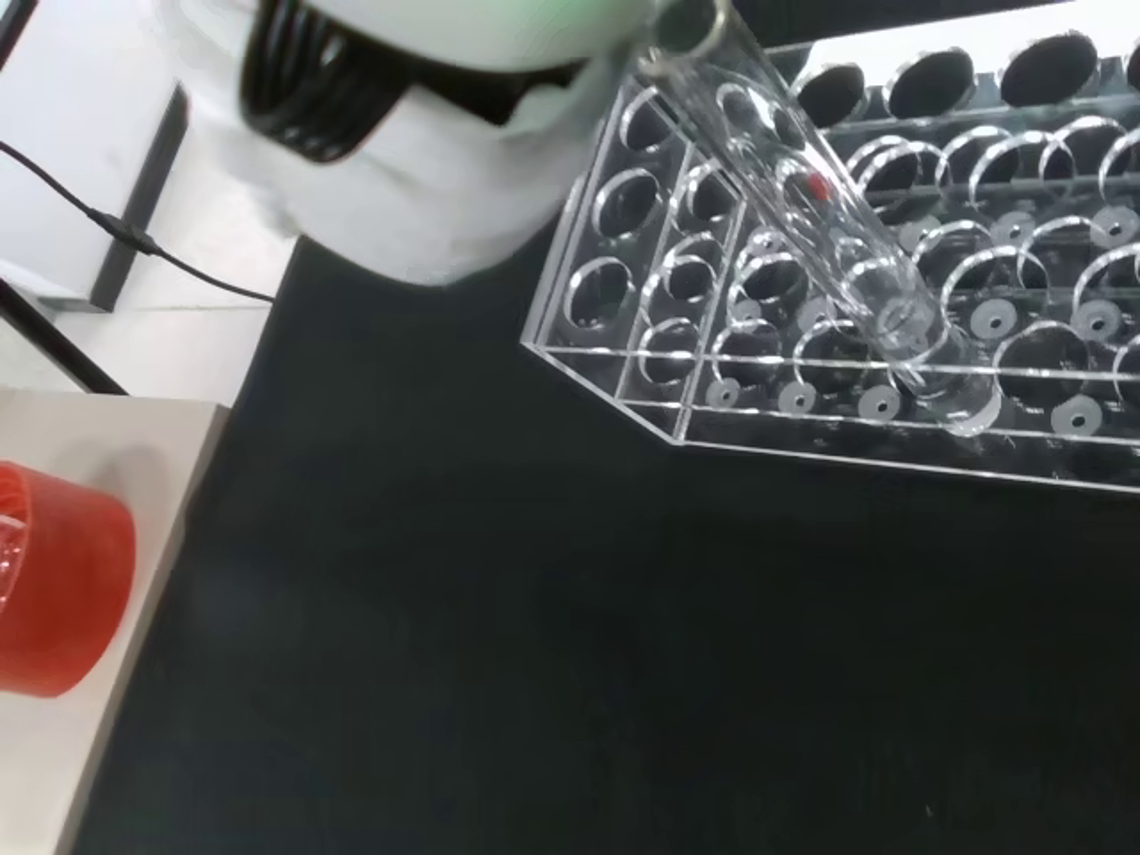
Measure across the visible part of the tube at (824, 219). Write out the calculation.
Real span ~ 1.6 cm
Edge pixels: (787, 246), (859, 195)
Span in the image = sqrt((859 - 787)**2 + (246 - 195)**2) = 88 px
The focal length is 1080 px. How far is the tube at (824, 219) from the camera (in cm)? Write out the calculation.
Distance from the camera = focal length * real span / span in the image = 1080 * 1.6 / 88 = 19.6 cm
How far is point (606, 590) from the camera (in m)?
0.32
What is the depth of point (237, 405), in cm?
46.1
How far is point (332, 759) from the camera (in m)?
0.36
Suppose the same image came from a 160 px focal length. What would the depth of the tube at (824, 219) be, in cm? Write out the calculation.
Distance from the camera = focal length * real span / span in the image = 160 * 1.6 / 88 = 2.9 cm
